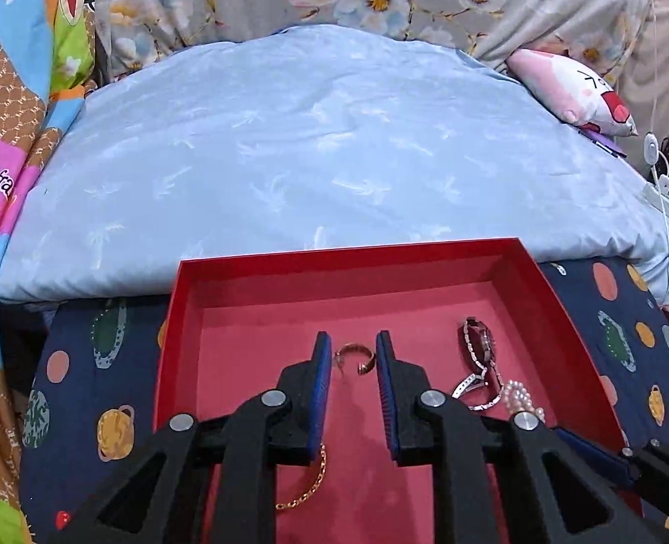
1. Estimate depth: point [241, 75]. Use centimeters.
49.3 cm.
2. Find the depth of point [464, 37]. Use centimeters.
68.7 cm.
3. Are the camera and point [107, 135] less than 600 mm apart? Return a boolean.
True
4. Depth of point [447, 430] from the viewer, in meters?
0.064 m.
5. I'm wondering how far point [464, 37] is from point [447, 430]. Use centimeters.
105.8 cm.
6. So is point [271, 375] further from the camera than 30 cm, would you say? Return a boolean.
False
